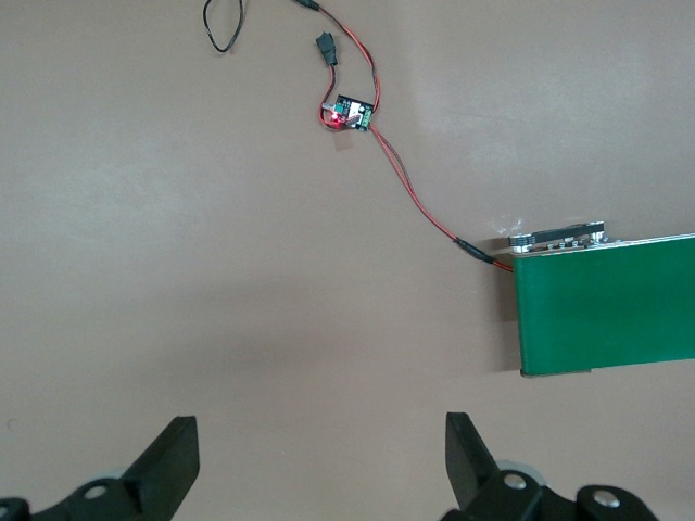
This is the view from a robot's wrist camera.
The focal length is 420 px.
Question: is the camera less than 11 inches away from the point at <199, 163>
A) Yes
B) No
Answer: B)

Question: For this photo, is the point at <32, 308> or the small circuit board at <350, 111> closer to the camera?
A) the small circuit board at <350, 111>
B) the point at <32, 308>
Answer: A)

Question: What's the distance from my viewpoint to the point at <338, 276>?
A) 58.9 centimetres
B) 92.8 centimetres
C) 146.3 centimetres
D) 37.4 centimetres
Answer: A)

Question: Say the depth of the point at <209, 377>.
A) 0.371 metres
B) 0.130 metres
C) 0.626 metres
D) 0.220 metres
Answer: C)

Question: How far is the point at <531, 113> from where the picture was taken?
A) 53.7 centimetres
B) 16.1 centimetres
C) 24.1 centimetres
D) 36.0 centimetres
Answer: A)

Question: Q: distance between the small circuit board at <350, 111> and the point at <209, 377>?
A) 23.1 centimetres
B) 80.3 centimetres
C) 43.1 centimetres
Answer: C)

